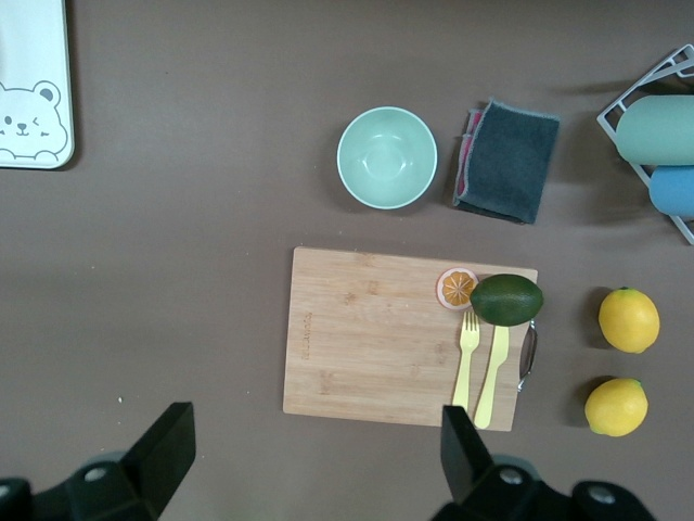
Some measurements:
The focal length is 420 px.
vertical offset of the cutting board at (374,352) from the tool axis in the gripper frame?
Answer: 0.112 m down
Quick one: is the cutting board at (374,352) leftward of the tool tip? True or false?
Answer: False
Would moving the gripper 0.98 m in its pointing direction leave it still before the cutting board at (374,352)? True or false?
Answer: False
